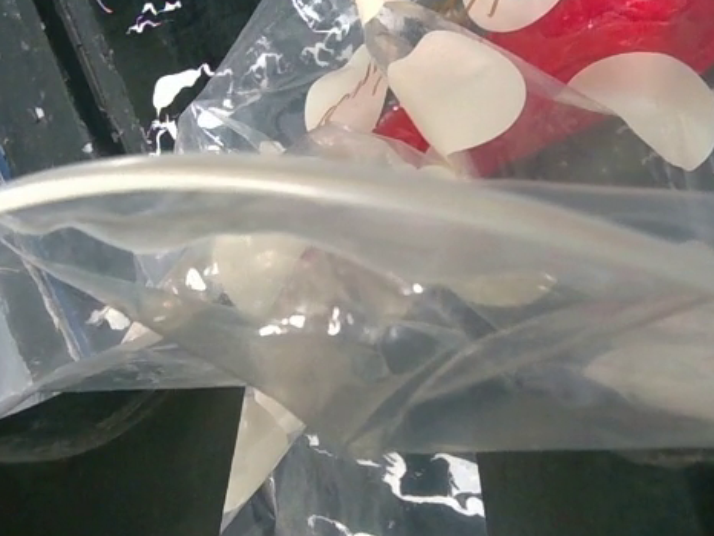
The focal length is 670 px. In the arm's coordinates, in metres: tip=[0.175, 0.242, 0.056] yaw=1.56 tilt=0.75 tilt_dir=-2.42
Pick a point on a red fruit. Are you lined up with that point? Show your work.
Red fruit: pixel (651, 2)
Going straight down, the gripper lands at: (437, 239)
Offset right in the image ≈ 0.050 m
Offset up in the image ≈ 0.065 m
Image right, in the arm's axes = (cos(yaw), sin(yaw)) = (cos(1.56), sin(1.56)) = (0.011, 1.000)
Image up, in the arm's axes = (-sin(yaw), cos(yaw)) = (-1.000, 0.011)
Move = offset right · image right + offset up · image up = 0.050 · (0.011, 1.000) + 0.065 · (-1.000, 0.011) = (-0.064, 0.051) m
Goal = tip + move = (0.175, 0.242) + (-0.064, 0.051) = (0.111, 0.293) m
Distance to move = √((-0.064)² + 0.051²) = 0.082 m
Lined up (within 0.02 m)? 0.082 ≥ 0.02, so no
